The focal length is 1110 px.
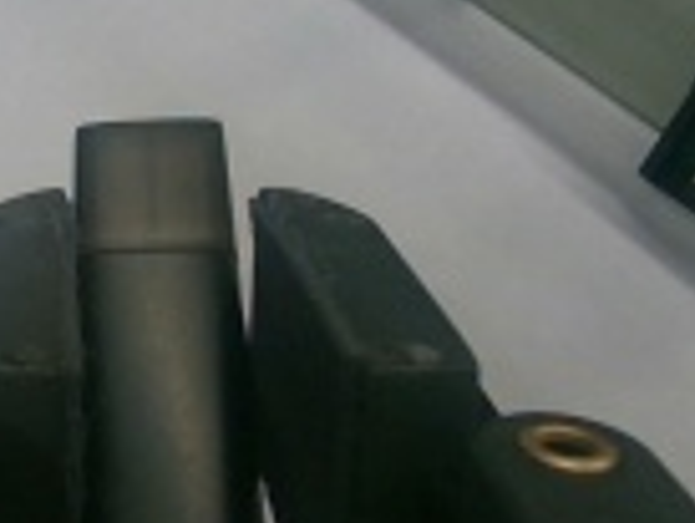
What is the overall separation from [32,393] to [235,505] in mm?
25

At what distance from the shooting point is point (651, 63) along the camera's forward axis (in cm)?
18.2

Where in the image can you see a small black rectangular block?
(164,413)

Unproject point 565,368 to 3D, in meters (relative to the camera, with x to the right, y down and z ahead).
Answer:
(0.030, 0.015, 0.167)

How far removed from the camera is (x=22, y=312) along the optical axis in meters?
0.083

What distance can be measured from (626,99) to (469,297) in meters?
0.045

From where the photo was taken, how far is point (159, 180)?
10.8 cm

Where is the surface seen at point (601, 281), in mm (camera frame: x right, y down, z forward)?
(36, 3, 176)

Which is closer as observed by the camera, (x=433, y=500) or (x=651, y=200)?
(x=433, y=500)

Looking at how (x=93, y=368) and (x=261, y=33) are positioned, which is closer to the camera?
(x=93, y=368)

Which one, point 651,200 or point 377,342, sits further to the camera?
point 651,200

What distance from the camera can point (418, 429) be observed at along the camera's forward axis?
0.080m

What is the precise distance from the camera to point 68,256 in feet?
0.307

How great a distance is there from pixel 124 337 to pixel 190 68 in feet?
0.328

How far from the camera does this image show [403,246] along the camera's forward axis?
0.175 metres

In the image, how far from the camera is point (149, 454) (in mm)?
93

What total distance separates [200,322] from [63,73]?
0.099 m

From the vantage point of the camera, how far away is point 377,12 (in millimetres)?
200
